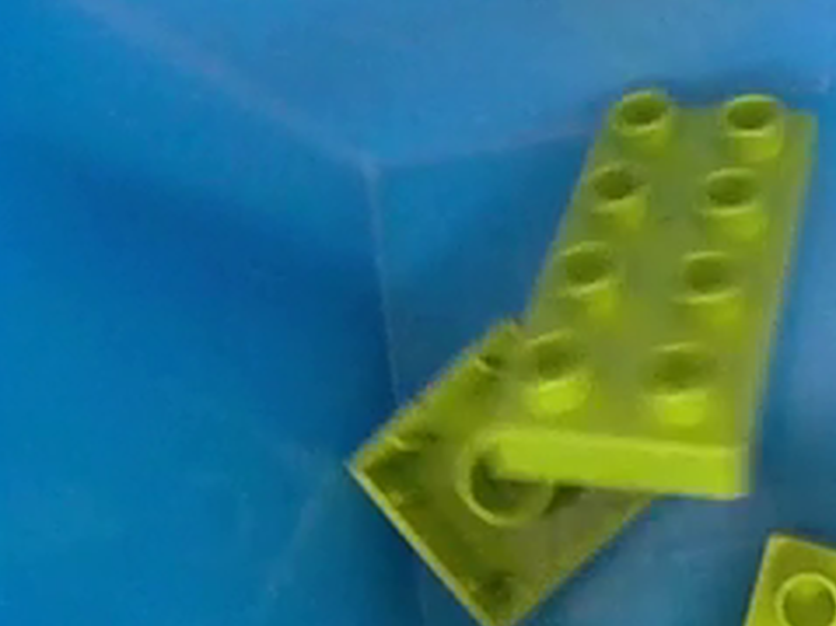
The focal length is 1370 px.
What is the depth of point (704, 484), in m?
0.169
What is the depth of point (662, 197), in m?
0.191
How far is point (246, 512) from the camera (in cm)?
16.4
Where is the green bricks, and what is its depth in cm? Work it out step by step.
Position in the image: (666, 302)
Endpoints: (544, 267), (774, 311)
Size in pixels = √((774 − 544)² + (311 − 267)²) = 234 px
Physical size ≈ 3.1 cm
Depth = focal length × physical size / size in pixels = 1370 × 3.1 / 234 = 18.1 cm
